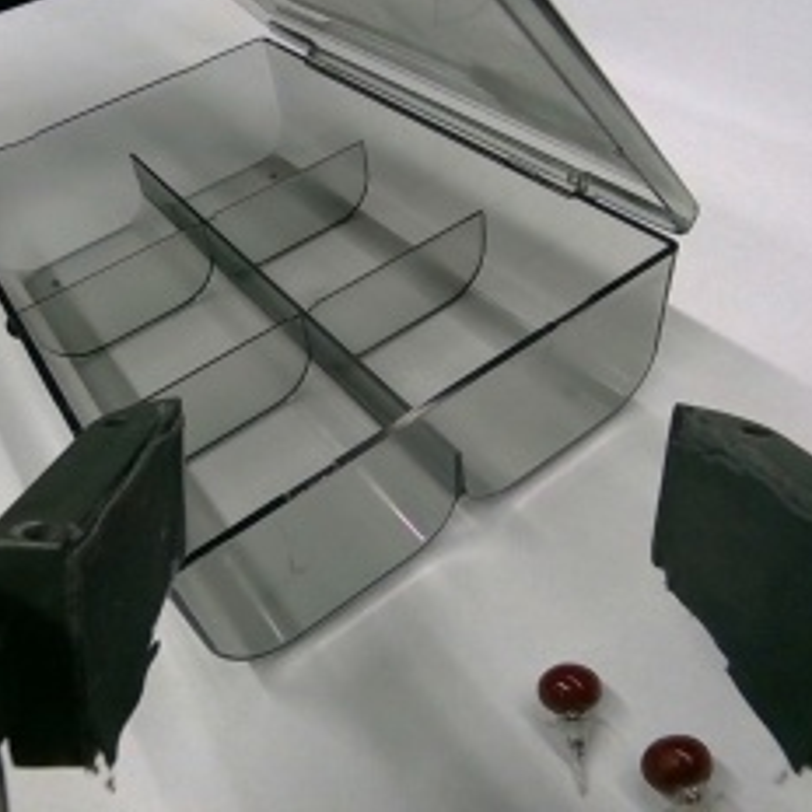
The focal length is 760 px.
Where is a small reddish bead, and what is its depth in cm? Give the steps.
Pixel: (677, 757)
Opposite edges: (642, 764), (712, 764)
Span in the image = 712 - 642 = 70 px
Actual span ≈ 1.1 cm
Distance from the camera = focal length * actual span / span in the image = 760 * 1.1 / 70 = 11.9 cm
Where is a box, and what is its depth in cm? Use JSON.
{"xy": [334, 243], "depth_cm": 25.3}
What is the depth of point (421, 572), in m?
0.166
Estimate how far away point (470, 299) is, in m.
0.223
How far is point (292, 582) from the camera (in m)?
0.145
